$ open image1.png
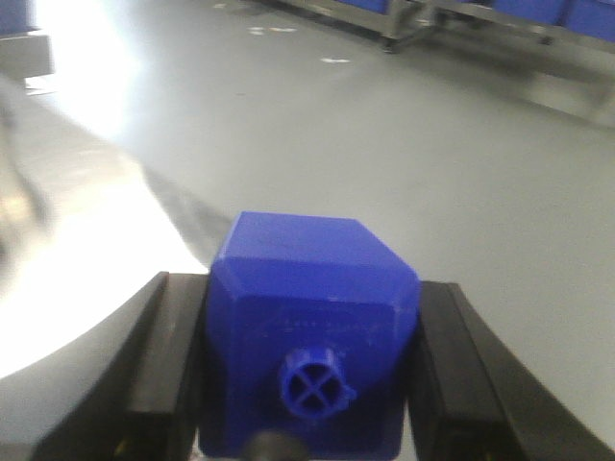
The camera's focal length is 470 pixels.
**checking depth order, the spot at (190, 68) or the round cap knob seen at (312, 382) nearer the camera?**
round cap knob seen at (312, 382)

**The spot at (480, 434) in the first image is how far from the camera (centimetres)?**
7.0

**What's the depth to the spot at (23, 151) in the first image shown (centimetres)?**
47.7

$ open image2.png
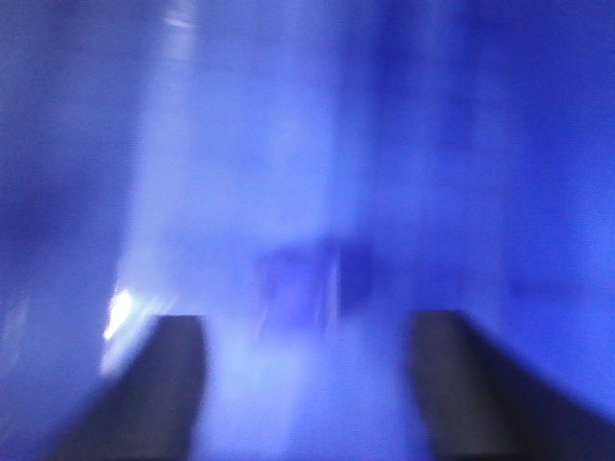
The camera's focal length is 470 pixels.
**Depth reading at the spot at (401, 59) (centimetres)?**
33.4

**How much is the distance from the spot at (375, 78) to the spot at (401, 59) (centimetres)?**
2.5

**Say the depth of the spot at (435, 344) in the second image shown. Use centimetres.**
9.7

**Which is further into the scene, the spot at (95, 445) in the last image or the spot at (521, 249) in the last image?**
spot at (521, 249) in the last image

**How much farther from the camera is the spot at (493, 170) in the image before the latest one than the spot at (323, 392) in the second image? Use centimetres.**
153.0

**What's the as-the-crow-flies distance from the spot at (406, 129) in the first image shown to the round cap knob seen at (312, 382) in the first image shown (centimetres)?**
207.4

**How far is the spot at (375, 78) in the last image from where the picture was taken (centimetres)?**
32.9

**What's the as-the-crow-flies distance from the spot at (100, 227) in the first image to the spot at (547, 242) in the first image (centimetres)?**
144.6

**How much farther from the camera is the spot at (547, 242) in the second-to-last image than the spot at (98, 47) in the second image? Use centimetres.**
118.1

